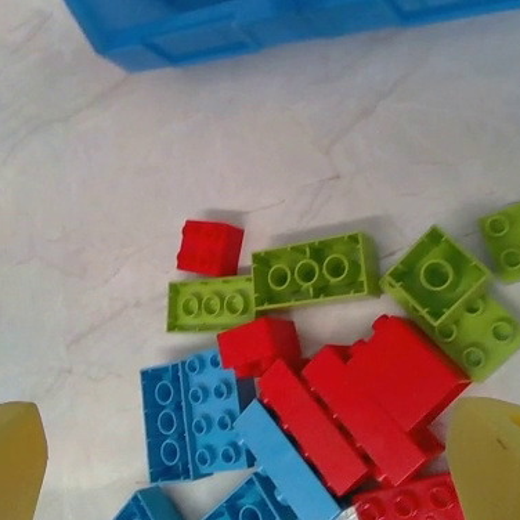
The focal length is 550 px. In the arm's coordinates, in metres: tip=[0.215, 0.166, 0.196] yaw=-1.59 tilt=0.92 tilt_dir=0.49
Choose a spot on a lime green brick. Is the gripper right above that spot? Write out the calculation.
Lime green brick: pixel (206, 304)
Spot straight below the gripper: (467, 406)
Error right in the picture: about -0.137 m
Error up in the picture: about 0.058 m
Picture right, in the arm's axes = (cos(yaw), sin(yaw)) = (cos(-1.59), sin(-1.59)) = (-0.019, -1.000)
Picture up, in the arm's axes = (-sin(yaw), cos(yaw)) = (1.000, -0.019)
Move = error right * picture right + error up * picture up = -0.137 * (-0.019, -1.000) + 0.058 * (1.000, -0.019) = (0.061, 0.136) m
Target = tip + move = (0.215, 0.166) + (0.061, 0.136) = (0.276, 0.302) m
Length of the move = sqrt(0.061^2 + 0.136^2) = 0.149 m
Lined up (within 0.02 m)? 0.149 >= 0.02, so no
